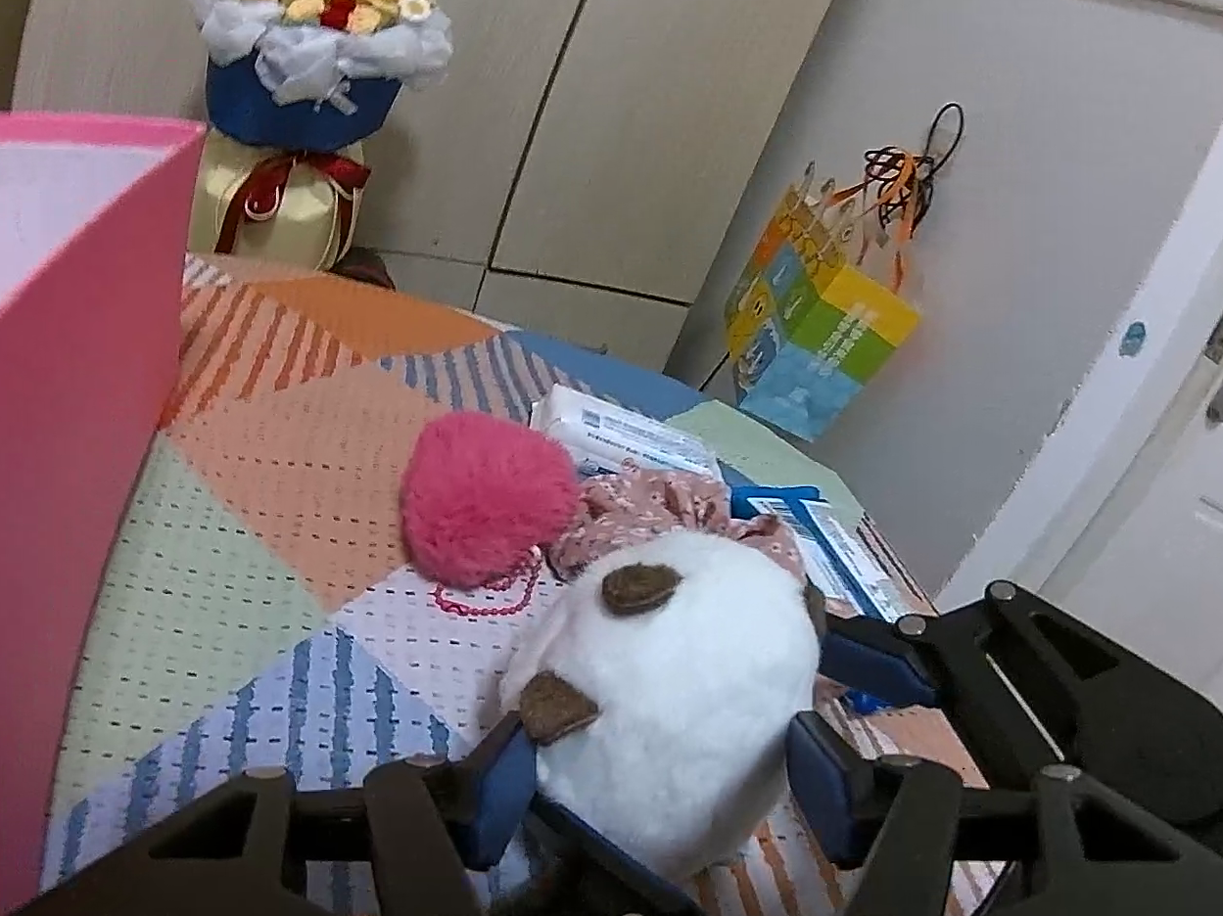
Query: Quick one: in the image, is the pink plush ball at column 489, row 488 right of the fluffy white plush at column 700, row 683 or left of it?
Result: Left
Query: If the robot picked up the fluffy white plush at column 700, row 683 and carried it to the pink plush ball at column 489, row 488, would that object end up farther from the camera or closer to it than where it started?
Result: Farther
Query: To reach the pink plush ball at column 489, row 488, which vertical direction in the picture must the fluffy white plush at column 700, row 683 travel?
Result: Up
Query: Would a finger opening of 3cm be too small for the pink plush ball at column 489, row 488?
Result: Yes
